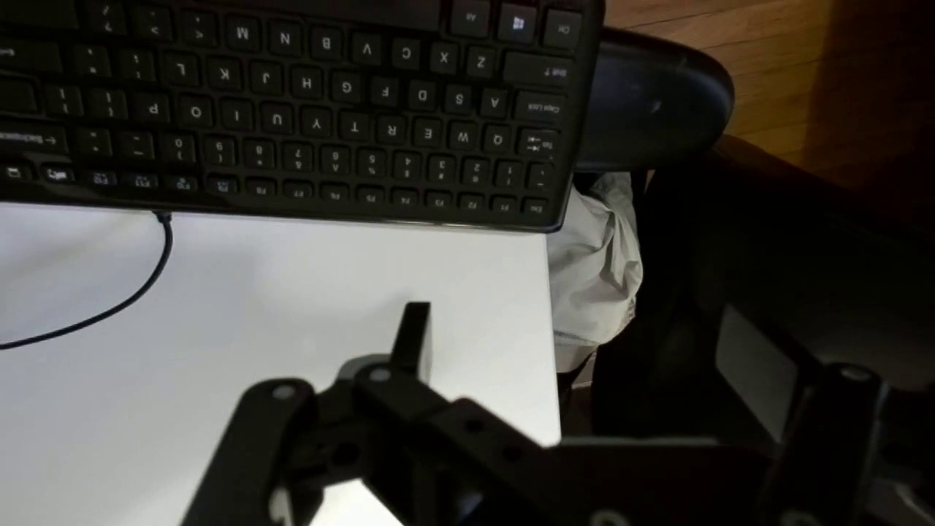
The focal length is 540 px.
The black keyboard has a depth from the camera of 11 inches.
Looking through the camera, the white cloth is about 23 inches away.
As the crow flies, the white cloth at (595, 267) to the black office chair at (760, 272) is 6 inches.
